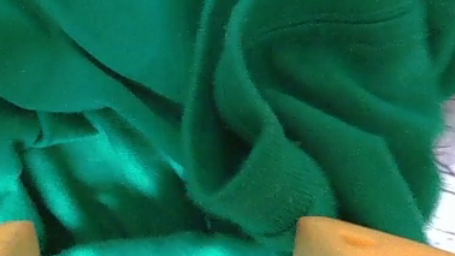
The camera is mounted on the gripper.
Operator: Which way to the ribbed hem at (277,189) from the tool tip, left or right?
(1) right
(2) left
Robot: 1
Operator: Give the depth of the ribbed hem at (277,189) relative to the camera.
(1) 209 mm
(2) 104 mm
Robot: 2
